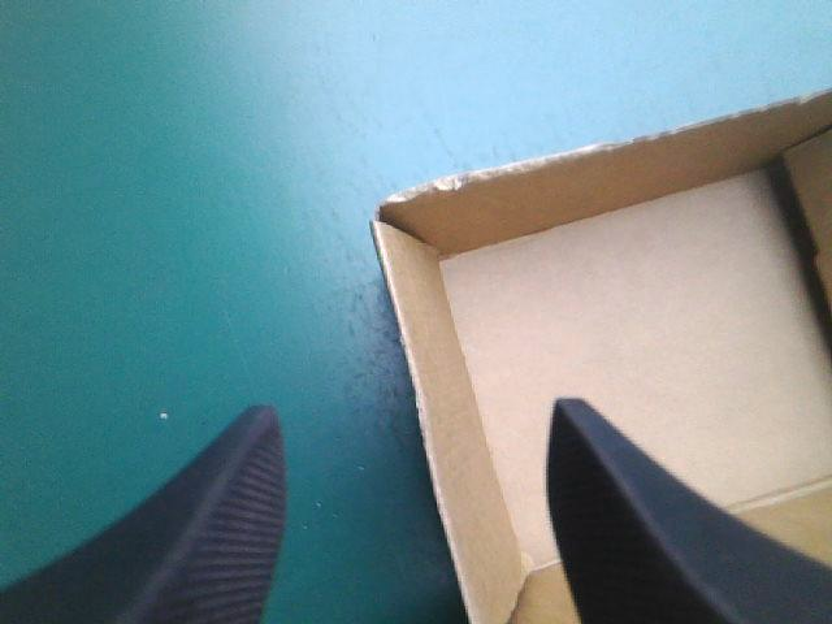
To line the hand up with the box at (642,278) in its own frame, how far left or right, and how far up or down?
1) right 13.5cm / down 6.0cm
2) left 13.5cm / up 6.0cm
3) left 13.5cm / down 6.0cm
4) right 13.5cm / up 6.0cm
1) right 13.5cm / down 6.0cm

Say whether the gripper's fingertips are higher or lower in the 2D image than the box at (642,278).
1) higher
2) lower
2) lower

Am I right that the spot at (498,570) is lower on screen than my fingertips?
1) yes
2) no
1) yes

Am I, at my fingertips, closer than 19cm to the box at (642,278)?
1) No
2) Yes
1) No

